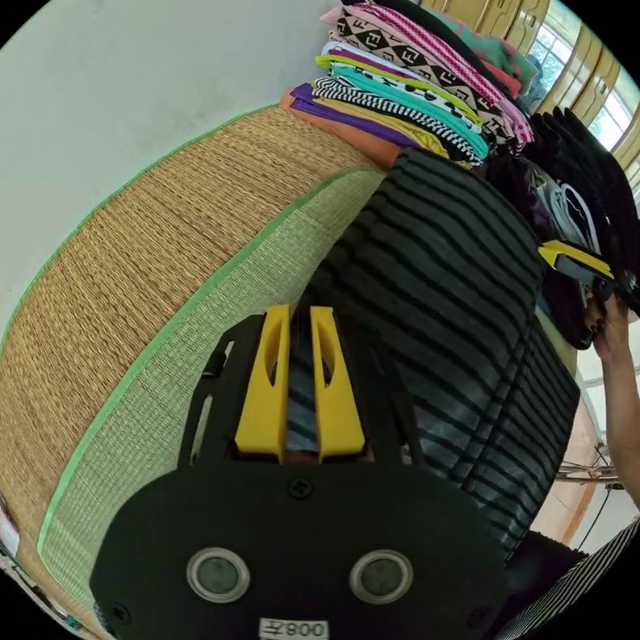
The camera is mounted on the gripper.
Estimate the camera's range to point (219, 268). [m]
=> 0.21 m
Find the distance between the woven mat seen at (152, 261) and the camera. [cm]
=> 19 cm
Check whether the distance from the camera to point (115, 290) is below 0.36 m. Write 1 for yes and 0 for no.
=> 1
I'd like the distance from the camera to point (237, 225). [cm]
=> 23 cm
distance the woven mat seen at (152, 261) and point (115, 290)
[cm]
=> 5 cm
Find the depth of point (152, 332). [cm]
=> 17 cm
